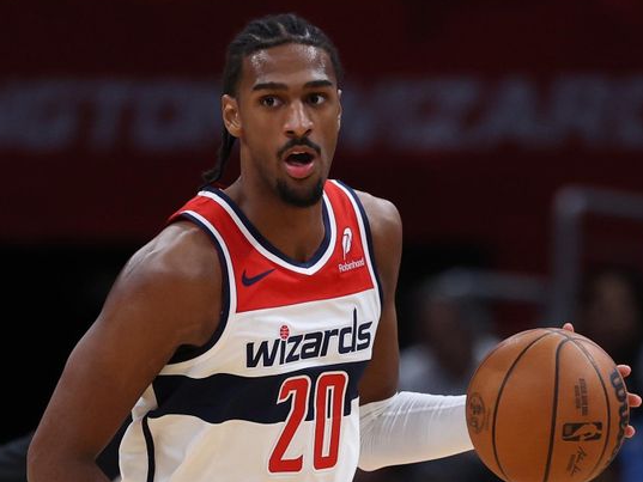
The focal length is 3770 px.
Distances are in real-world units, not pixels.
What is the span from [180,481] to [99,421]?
512mm

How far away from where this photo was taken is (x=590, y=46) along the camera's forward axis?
74.7ft

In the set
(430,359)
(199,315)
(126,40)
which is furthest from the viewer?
(126,40)

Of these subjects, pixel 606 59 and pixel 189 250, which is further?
pixel 606 59

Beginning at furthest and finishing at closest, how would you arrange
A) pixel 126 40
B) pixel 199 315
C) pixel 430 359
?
pixel 126 40 > pixel 430 359 > pixel 199 315

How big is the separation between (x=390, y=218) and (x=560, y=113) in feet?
44.8

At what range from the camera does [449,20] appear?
76.3ft

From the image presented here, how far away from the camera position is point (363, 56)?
23673mm

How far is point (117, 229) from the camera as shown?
987 inches

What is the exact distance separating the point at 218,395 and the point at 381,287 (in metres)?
0.79

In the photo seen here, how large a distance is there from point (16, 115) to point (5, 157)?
14.9 inches

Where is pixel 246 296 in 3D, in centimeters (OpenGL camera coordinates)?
(-17, -13, -860)

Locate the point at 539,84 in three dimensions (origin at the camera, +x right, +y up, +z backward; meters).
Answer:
(1.33, 0.96, -23.08)

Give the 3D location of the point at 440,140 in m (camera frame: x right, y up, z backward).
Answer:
(0.75, 0.63, -23.75)

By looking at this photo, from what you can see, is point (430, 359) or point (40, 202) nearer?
point (430, 359)

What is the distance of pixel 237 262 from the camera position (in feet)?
28.4

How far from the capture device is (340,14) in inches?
927

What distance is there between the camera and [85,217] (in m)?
25.1

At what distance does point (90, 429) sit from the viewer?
27.1 ft

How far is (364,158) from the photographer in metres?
24.0

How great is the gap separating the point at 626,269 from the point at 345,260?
12754 mm

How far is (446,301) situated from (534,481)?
11.5 metres

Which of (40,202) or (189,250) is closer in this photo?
(189,250)
